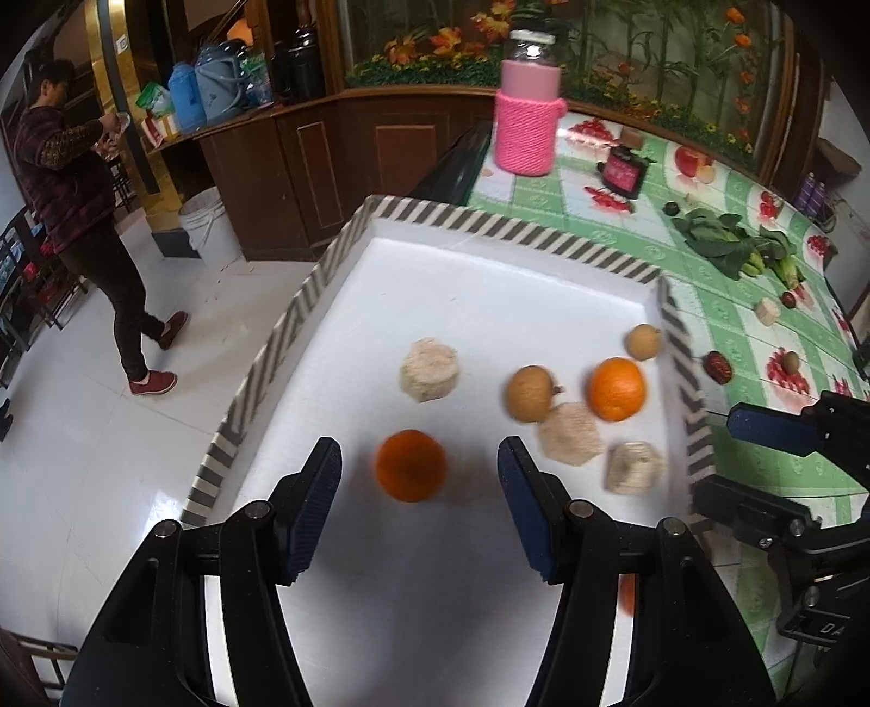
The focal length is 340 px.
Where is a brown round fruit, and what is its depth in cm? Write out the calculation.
Location: (530, 391)
Edges: (516, 419), (544, 368)
Size in the image = sqrt((544 - 516)**2 + (419 - 368)**2) = 58 px
Actual size ~ 2.7 cm
Distance = focal length * actual size / size in the image = 340 * 2.7 / 58 = 15.8 cm
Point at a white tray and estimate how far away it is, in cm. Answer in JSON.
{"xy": [415, 602], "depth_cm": 11.2}
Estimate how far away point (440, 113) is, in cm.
94.6
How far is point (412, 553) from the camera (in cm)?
12.5
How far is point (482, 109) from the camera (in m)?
0.897
